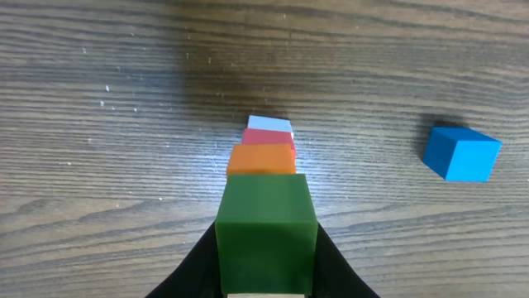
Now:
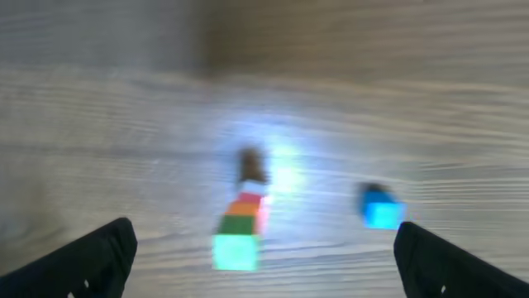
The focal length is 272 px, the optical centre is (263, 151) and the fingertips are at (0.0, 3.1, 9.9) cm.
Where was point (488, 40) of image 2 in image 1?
out of view
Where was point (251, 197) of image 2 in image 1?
[267, 133]
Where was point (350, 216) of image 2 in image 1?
[407, 165]
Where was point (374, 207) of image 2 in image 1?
[458, 147]
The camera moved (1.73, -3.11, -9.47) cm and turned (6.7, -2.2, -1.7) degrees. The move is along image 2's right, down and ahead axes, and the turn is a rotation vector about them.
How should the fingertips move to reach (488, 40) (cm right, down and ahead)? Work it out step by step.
In image 1: out of view, so can't triangulate
Estimated depth: about 22.9 cm
Right of the camera: about 19.2 cm
Down from the camera: about -9.5 cm
Offset = (right, down, depth) - fingertips = (19.2, -9.5, 22.9) - (0.0, 3.1, 9.9) = (19.2, -12.6, 13.0) cm
Is that point where the fingertips would close? no
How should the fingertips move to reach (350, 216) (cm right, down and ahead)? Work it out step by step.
In image 1: (407, 165)
Lens distortion: small
With the camera's turn undone = (407, 165) rotated by (-6.7, 2.2, 1.7) degrees = (422, 203)
Shift in x = 422 - 350 = 72 px
Pixels from centre = 422 - 263 = 159 px
Depth = (focal length * move right - pixels from centre * move ahead) / shift = (272 * 1.73 - 159 * (-9.47)) / 72 = (470.56 - (-1505.73)) / 72 = 1976.29 / 72 = 27.4 cm
Right of the camera = (x - centre x) * depth / focal length = (350 - 263) * 27.4 / 272 = 8.8 cm
Down from the camera = (y - centre y) * depth / focal length = (216 - 151) * 27.4 / 272 = 6.5 cm
Offset = (right, down, depth) - fingertips = (8.8, 6.5, 27.4) - (0.0, 3.1, 9.9) = (8.8, 3.4, 17.5) cm
Is that point where the fingertips would close? no
